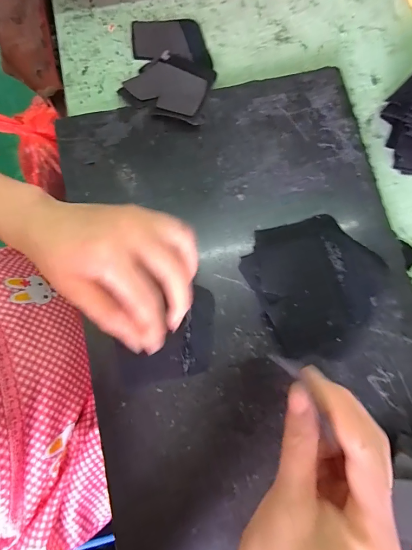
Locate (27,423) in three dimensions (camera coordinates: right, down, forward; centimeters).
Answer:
(-17.1, 13.9, 33.6)

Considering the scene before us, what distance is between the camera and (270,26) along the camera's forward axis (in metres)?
0.348

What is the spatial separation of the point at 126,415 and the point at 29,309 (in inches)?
6.40

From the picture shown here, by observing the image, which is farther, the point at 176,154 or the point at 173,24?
the point at 173,24

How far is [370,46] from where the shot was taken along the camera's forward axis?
0.348 meters

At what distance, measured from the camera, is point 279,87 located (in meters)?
0.315

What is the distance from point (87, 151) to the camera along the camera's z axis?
30.5cm

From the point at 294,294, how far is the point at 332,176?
12.6 centimetres

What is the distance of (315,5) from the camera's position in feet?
1.159

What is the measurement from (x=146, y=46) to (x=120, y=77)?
0.045 metres

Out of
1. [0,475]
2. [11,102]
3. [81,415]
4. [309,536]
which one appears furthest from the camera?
[11,102]

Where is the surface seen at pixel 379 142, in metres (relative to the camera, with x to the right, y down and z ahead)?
(0.189, -0.145, 0.343)

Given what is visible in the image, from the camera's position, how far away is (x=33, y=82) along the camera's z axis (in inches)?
13.71

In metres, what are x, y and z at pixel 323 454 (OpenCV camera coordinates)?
(0.073, 0.110, 0.224)

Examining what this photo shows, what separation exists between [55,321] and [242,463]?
236mm

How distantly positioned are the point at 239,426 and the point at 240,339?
2.72 inches

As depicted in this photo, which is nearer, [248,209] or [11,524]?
[248,209]

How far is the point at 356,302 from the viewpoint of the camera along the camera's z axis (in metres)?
0.275

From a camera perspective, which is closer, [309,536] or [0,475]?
[309,536]

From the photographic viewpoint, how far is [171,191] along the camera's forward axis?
30.6 centimetres

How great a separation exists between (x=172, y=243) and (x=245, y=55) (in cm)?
26.1

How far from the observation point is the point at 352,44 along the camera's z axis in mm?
348

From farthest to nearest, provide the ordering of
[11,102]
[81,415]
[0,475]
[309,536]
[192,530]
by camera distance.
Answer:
[11,102], [81,415], [0,475], [192,530], [309,536]
